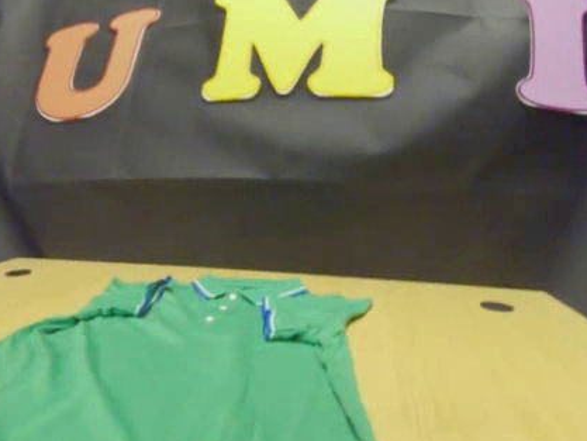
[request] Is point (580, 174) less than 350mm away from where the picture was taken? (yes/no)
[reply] no
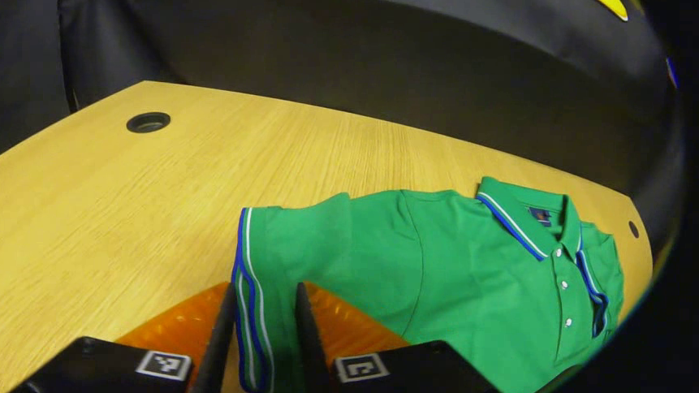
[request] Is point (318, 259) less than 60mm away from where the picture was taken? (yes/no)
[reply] no
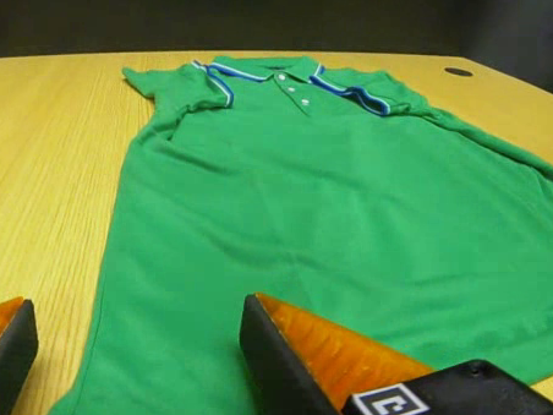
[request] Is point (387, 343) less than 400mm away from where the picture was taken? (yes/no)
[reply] yes
